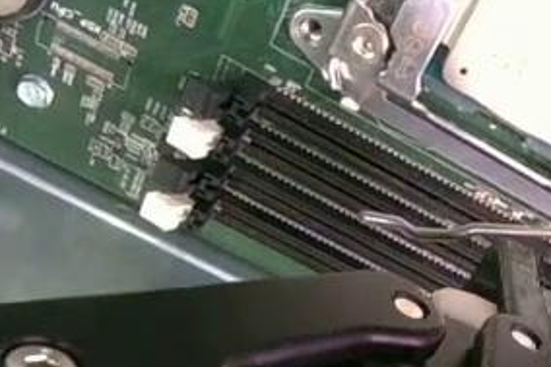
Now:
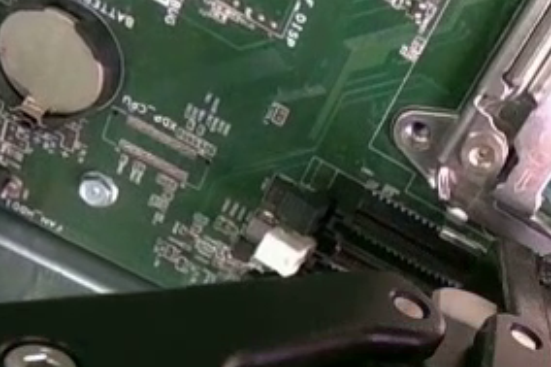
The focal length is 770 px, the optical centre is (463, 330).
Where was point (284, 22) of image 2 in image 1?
out of view
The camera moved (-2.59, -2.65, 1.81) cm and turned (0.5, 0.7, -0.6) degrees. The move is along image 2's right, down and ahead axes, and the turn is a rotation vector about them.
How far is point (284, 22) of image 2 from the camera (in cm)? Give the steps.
Match in image 1: out of view, so can't triangulate
Depth by eye: about 14.2 cm
